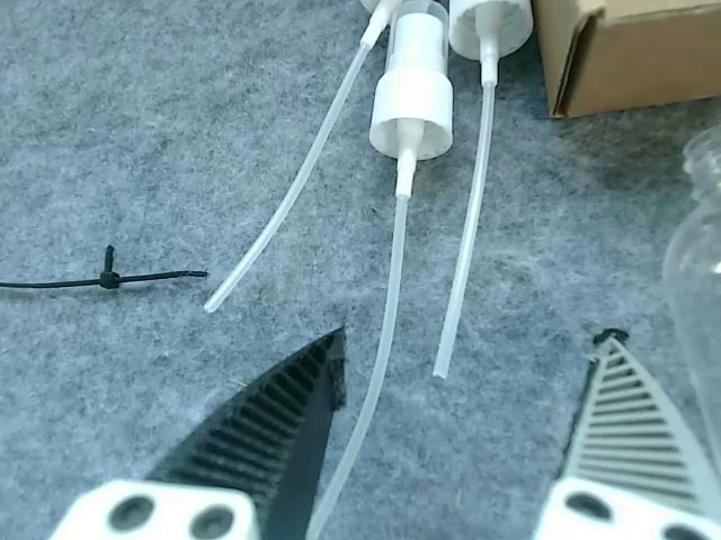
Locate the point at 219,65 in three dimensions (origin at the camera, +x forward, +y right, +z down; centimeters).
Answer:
(17.4, -4.8, -6.9)

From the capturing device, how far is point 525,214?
0.462 ft

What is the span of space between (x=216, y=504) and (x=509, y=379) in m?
0.084

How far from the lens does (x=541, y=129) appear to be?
14.5 centimetres

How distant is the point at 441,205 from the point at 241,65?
0.085m

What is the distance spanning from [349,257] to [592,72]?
0.078 m

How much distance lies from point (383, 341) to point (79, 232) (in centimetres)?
11.0

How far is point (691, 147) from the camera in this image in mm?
131

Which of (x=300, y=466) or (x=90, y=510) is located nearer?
(x=90, y=510)

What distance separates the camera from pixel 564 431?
127mm

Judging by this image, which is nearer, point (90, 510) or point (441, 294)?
point (90, 510)

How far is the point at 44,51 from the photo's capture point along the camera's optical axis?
0.194 metres

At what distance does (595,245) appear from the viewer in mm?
135

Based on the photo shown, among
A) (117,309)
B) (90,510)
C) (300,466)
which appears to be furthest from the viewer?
(117,309)

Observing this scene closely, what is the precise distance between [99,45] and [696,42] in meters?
0.190

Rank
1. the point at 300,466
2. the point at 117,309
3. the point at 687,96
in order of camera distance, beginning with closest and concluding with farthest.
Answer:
the point at 300,466 → the point at 687,96 → the point at 117,309

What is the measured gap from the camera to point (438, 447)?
13.2 centimetres

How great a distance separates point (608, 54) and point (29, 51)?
0.204m

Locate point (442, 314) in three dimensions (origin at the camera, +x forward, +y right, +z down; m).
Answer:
(0.139, 0.023, 0.013)

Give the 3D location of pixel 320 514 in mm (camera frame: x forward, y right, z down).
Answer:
(135, -10, 65)

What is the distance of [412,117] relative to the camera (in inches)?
5.24

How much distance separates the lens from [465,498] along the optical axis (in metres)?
0.128

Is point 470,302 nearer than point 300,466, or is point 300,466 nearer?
point 300,466
